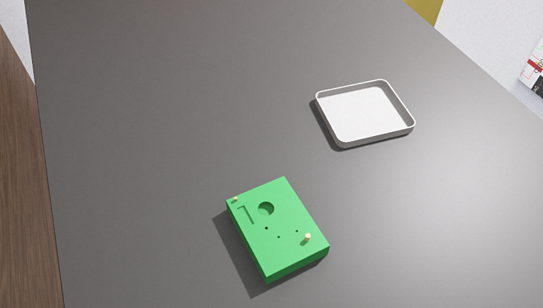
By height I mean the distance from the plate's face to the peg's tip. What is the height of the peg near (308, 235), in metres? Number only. 0.012
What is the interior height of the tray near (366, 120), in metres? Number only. 0.016
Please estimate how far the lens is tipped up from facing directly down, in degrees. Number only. 39
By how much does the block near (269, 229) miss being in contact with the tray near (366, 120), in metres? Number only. 0.145
